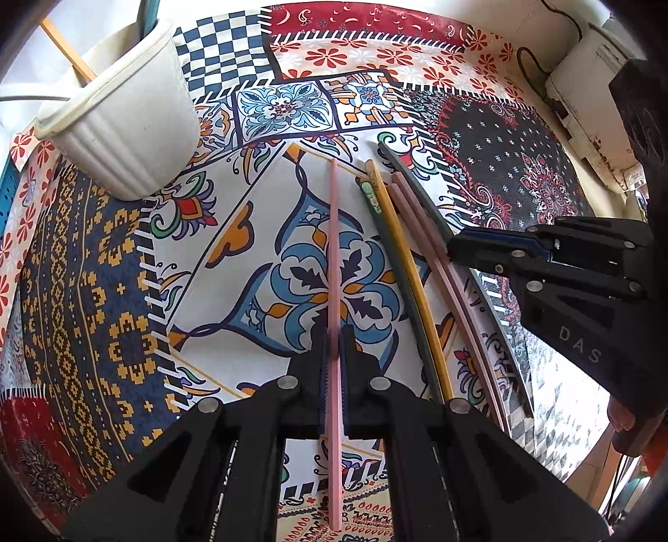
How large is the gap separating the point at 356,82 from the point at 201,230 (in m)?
0.17

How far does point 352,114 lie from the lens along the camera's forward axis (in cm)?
16.5

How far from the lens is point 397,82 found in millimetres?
183

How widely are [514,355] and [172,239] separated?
23.5 cm

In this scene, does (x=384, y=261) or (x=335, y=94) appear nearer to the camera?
(x=384, y=261)

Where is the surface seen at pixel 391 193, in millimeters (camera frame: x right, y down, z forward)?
(35, -45, 149)

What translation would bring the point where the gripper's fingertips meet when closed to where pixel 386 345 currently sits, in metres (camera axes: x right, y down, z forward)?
(0.028, 0.007, 0.002)

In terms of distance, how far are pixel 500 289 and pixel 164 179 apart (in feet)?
0.77

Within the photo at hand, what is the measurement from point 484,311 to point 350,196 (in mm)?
113

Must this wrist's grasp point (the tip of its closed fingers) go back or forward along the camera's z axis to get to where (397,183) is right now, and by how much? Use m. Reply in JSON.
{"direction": "forward", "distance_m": 0.022}

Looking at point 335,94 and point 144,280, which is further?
point 335,94

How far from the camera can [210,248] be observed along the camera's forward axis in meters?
0.13

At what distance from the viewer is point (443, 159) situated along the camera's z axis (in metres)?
0.17

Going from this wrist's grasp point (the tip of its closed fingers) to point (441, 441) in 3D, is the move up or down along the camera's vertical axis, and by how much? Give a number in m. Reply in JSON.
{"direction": "down", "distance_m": 0.017}

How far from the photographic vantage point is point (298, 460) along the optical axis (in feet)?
0.37

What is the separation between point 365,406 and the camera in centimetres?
7.1

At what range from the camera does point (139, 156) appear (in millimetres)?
98

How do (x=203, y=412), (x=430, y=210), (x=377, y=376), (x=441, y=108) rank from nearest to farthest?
(x=203, y=412) < (x=377, y=376) < (x=430, y=210) < (x=441, y=108)

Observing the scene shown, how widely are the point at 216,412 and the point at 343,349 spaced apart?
5.6 cm

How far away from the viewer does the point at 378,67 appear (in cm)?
18.5

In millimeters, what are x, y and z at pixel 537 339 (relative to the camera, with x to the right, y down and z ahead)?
(157, 55, 147)

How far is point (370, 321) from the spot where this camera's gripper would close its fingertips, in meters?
0.02

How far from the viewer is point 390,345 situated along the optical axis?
0.436 feet

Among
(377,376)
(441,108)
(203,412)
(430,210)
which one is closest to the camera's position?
(203,412)

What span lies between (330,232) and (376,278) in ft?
0.12

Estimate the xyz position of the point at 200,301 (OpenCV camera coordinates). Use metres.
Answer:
(-0.072, 0.018, 0.124)

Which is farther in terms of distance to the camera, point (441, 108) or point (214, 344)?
point (441, 108)
